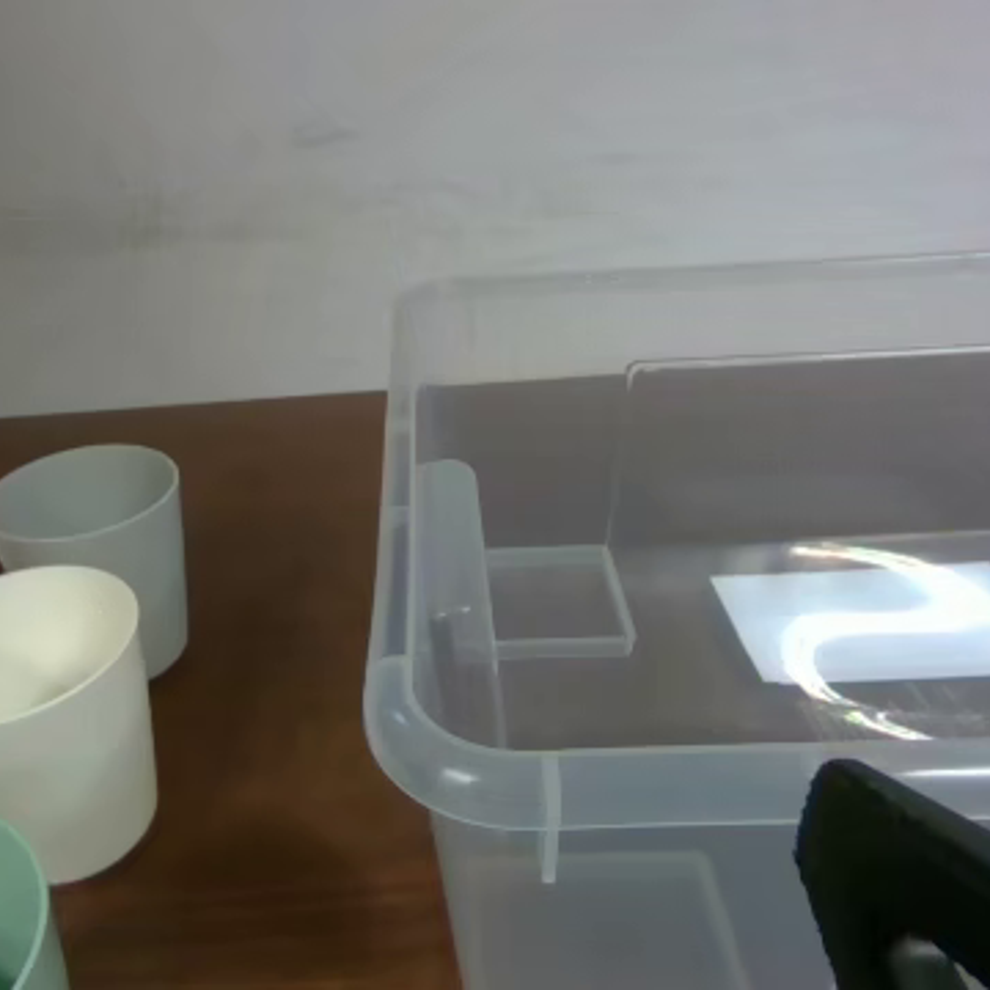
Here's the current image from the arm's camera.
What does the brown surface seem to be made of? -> Dark wood
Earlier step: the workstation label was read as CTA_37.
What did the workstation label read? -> The workstation label read CTA_37.
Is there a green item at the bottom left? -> Yes, a green cup is partly visible there.
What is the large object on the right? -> A clear storage bin
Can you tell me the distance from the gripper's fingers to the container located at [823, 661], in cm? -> 31.2cm
